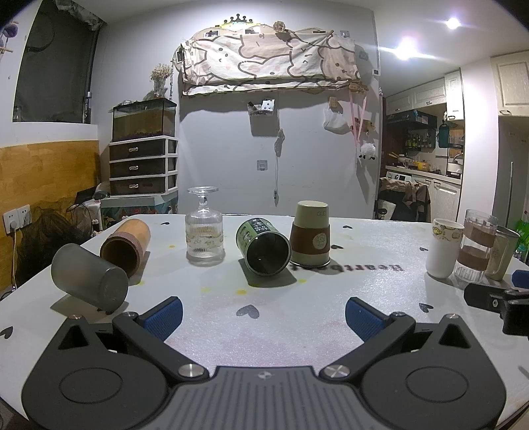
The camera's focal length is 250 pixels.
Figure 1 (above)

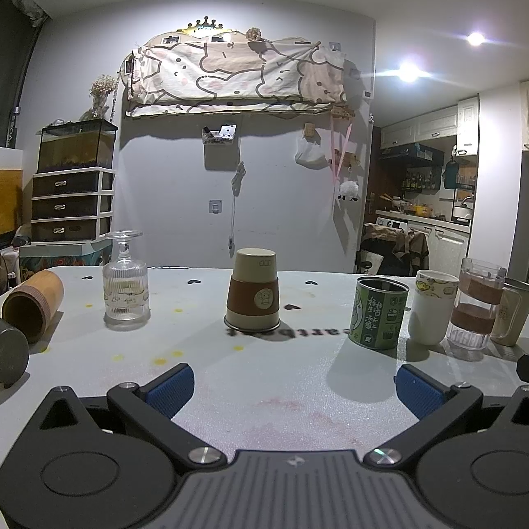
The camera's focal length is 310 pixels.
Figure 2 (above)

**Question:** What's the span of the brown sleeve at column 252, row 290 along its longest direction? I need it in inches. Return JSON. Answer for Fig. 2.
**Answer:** {"answer_in": 2.7}

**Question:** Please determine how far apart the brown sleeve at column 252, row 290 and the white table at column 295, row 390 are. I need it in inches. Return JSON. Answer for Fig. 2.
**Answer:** {"answer_in": 6.2}

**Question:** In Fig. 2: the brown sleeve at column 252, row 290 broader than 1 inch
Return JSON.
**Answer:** {"answer": true}

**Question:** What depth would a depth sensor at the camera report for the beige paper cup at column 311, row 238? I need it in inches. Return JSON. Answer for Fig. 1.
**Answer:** {"answer_in": 15.9}

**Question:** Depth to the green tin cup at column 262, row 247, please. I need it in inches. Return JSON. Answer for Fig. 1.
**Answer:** {"answer_in": 14.3}

